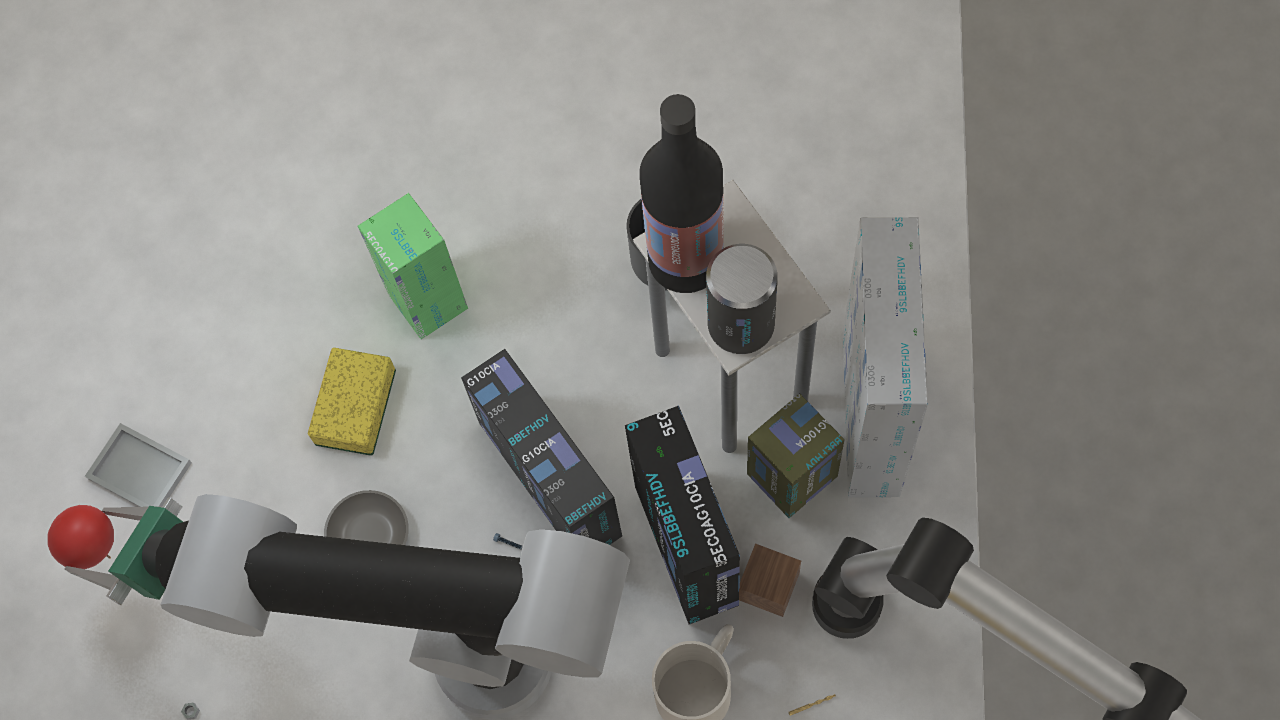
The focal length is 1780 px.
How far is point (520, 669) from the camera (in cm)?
188.5
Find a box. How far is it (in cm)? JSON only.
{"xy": [684, 514], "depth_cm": 175.8}
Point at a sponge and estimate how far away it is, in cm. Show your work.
Position in the image: (352, 401)
Edges: (339, 449), (364, 353)
Size in pixels = sqrt((364 - 339)^2 + (449 - 353)^2) = 99 px
Real size ≈ 11.5 cm
Distance = focal length * real size / size in pixels = 1780 * 11.5 / 99 = 206.8 cm
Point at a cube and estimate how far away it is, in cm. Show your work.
Position in the image: (769, 580)
Edges: (758, 607), (779, 552)
Size in pixels = sqrt((779 - 758)^2 + (607 - 552)^2) = 59 px
Real size ≈ 6.3 cm
Distance = focal length * real size / size in pixels = 1780 * 6.3 / 59 = 190.1 cm
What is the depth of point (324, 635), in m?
1.95
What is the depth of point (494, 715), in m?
1.88
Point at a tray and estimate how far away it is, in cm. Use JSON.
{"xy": [138, 468], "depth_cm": 202.6}
